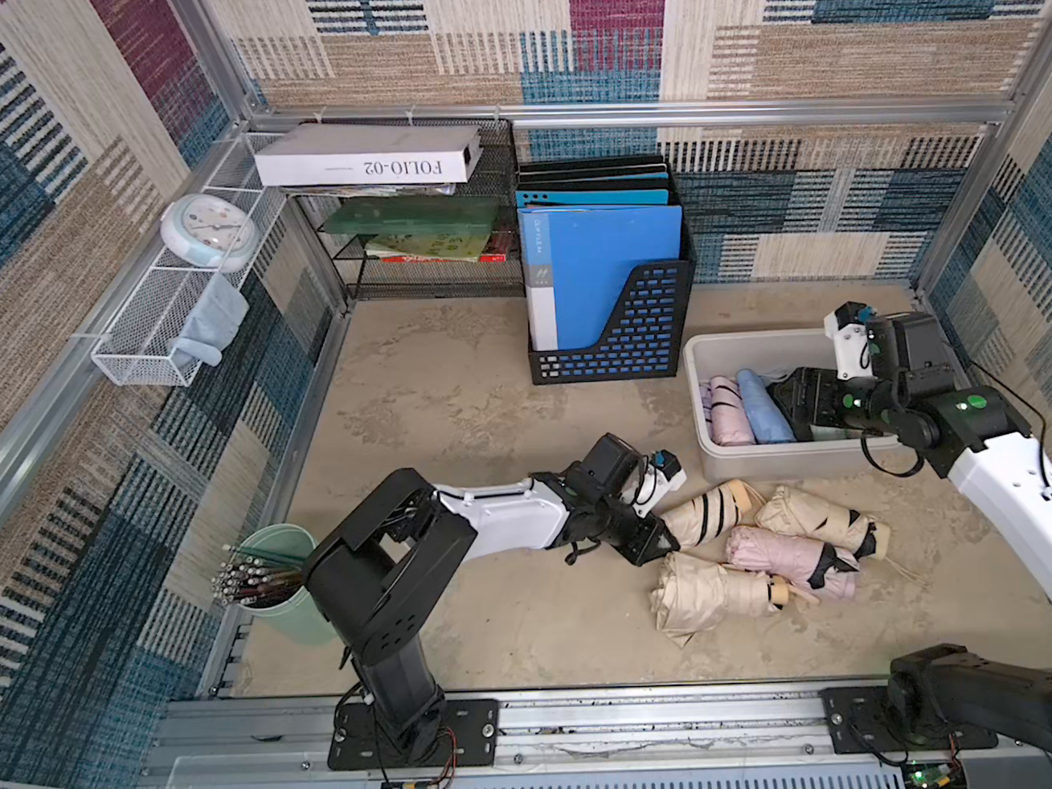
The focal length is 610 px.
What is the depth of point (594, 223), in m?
0.91
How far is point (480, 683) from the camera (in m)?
0.79
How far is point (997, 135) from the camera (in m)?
0.99
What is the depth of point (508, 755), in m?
0.74
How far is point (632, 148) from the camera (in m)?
1.03
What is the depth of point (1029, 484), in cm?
48.7
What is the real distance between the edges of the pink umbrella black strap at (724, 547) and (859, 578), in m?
0.18
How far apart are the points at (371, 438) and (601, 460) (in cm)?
48.0
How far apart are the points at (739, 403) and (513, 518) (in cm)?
49.2
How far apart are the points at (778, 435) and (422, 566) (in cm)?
58.9
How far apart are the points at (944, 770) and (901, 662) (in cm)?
20.0
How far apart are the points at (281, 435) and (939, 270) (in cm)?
127.4
